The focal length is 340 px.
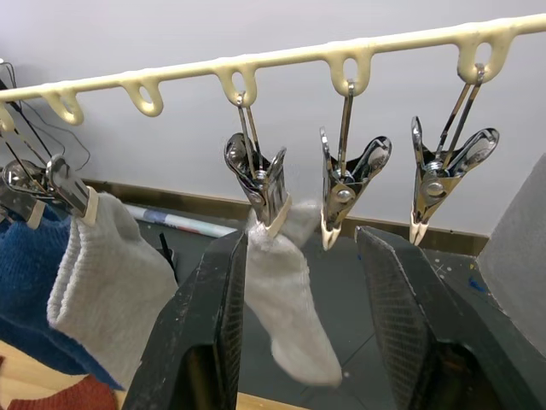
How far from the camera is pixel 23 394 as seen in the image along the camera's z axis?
0.964ft

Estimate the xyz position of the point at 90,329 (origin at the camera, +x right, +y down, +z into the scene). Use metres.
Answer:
(-0.109, 0.075, 0.196)

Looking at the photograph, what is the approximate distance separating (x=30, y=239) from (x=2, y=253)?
0.050ft

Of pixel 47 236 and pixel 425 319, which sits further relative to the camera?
pixel 47 236

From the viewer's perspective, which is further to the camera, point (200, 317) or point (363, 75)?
point (363, 75)

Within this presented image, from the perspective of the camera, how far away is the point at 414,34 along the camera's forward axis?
0.118 m

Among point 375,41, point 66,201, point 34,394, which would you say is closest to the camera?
point 375,41

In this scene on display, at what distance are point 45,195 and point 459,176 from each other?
0.654ft

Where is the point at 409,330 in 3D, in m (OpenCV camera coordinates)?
(0.028, 0.026, 0.067)

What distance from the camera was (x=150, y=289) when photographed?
0.240 metres

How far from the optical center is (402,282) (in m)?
0.071

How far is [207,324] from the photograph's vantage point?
0.062 metres

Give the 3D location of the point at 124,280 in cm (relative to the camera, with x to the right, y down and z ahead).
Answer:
(-9.6, 5.0, 21.4)

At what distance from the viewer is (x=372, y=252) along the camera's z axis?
0.303 feet

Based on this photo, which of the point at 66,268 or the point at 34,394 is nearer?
the point at 66,268

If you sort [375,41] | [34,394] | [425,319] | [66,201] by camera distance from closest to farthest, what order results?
1. [425,319]
2. [375,41]
3. [66,201]
4. [34,394]

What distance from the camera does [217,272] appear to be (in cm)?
7.4

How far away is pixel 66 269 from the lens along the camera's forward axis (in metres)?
0.180

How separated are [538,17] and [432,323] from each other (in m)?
0.116

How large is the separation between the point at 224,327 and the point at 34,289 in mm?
189

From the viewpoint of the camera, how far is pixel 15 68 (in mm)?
948

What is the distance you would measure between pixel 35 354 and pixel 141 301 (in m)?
0.089

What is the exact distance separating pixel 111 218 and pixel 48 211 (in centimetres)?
3.7
